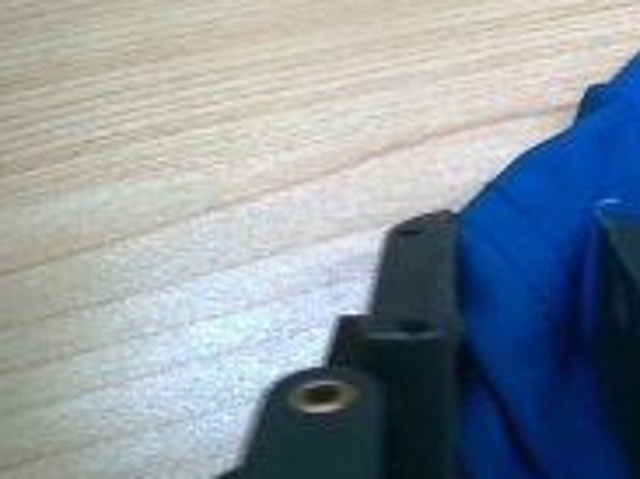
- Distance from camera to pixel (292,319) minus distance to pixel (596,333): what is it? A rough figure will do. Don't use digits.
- three centimetres
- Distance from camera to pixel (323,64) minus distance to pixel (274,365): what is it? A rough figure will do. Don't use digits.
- three centimetres
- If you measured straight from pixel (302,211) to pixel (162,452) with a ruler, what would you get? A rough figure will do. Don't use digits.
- four centimetres
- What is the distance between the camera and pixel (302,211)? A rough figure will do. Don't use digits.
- twelve centimetres
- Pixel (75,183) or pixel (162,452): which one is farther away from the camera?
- pixel (75,183)
